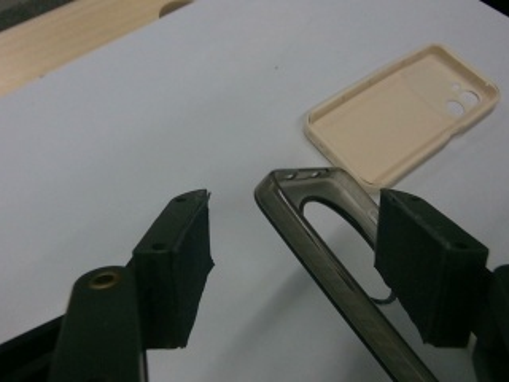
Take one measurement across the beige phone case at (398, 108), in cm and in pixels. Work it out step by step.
Physical size ≈ 8.5 cm
Opposite edges: (374, 75), (433, 154)
Size in pixels = √((433 − 374)² + (154 − 75)²) = 99 px
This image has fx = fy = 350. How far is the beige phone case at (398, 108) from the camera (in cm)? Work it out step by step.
Depth = focal length × physical size ÷ size in pixels = 350 × 8.5 ÷ 99 = 30.1 cm
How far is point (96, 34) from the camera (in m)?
0.33
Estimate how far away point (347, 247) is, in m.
0.23
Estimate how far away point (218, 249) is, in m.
0.23
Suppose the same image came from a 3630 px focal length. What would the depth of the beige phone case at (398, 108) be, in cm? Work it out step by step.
Depth = focal length × physical size ÷ size in pixels = 3630 × 8.5 ÷ 99 = 311.7 cm
